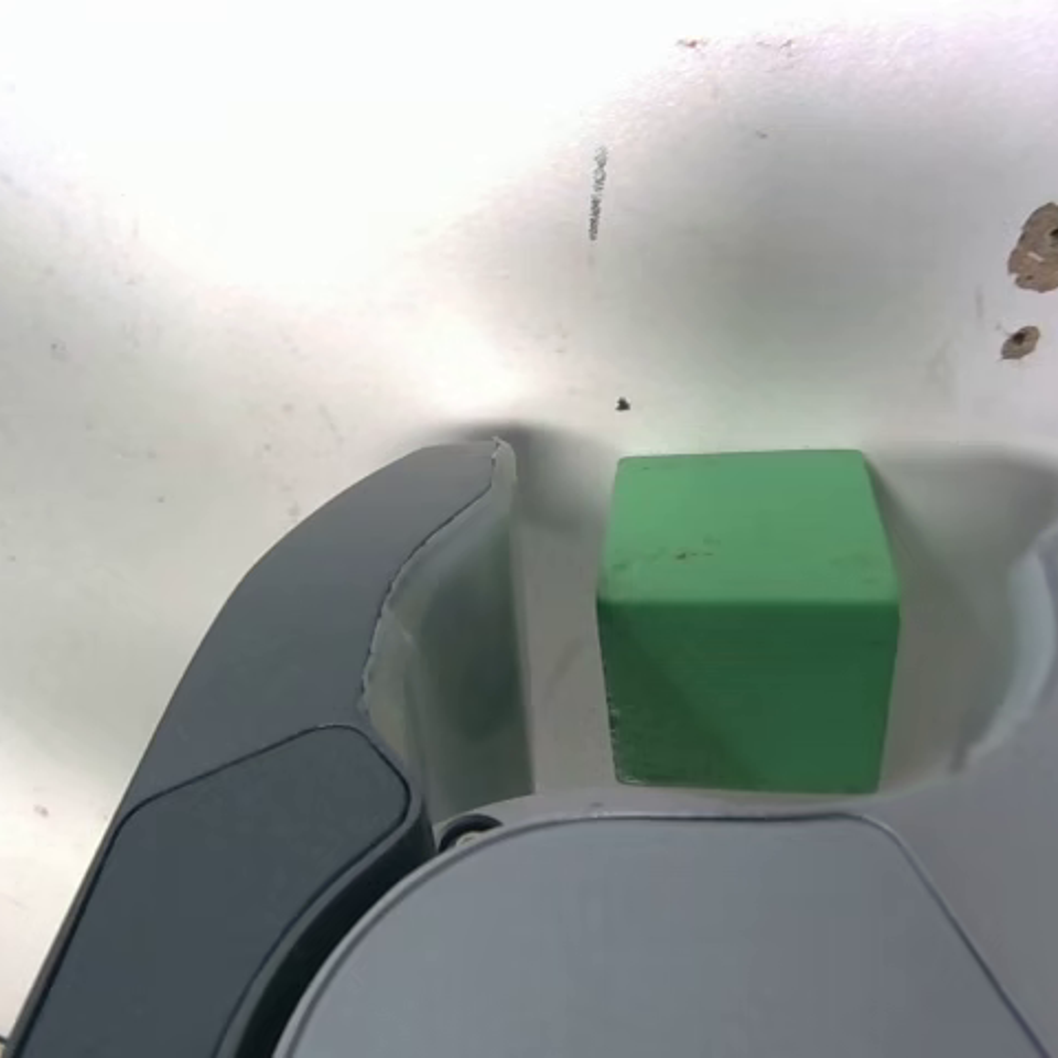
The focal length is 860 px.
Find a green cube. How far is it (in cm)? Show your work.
Pixel: (746, 585)
Edges: (600, 622), (898, 622)
Apparent span = 898 - 600 = 298 px
Real span: about 3.8 cm
Depth = focal length * real span / apparent span = 860 * 3.8 / 298 = 11.0 cm
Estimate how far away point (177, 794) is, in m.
0.072
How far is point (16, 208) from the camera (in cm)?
14.5
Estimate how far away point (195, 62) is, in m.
0.126
